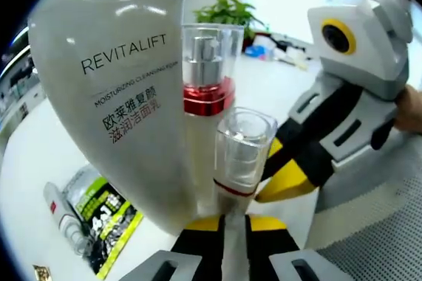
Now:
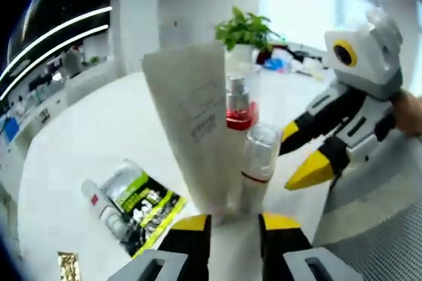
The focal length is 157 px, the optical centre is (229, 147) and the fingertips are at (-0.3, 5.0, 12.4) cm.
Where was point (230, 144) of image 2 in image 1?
[192, 137]
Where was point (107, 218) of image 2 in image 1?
[66, 229]
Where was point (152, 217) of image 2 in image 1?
[112, 227]
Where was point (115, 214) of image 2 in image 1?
[73, 224]
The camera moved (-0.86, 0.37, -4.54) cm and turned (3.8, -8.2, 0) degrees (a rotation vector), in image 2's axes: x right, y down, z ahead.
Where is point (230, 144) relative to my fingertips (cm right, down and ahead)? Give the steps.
Match in image 1: (192, 137)
Lens distortion: small
With the camera's turn undone = (192, 137) rotated by (-3.8, 8.2, 0) degrees = (215, 148)
Shift in x = 215 - 230 = -15 px
Pixels from centre = 215 - 229 = -14 px
Depth = (focal length × move right - pixels from centre × move ahead) / shift = (157 × (-0.86) - (-14) × (-4.54)) / (-15) = (-135.02 - 63.56) / (-15) = -198.58 / (-15) = 13.2 cm
Right of the camera = (x - centre x) × depth / focal length = (230 - 229) × 13.2 / 157 = 0.1 cm
Down from the camera = (y - centre y) × depth / focal length = (144 - 147) × 13.2 / 157 = -0.3 cm
From the fingertips = (right, down, depth) - fingertips = (0.1, -0.3, 13.2) - (-0.3, 5.0, 12.4) = (0.4, -5.3, 0.8) cm
Between the fingers? no
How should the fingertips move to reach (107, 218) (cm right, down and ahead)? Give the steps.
Match in image 1: (66, 229)
Lens distortion: too large to triangulate
Depth ≈ 14.2 cm
Right of the camera ≈ -15.8 cm
Down from the camera ≈ 9.2 cm
From the fingertips = (right, down, depth) - fingertips = (-15.8, 9.2, 14.2) - (-0.3, 5.0, 12.4) = (-15.5, 4.2, 1.8) cm
Between the fingers? no
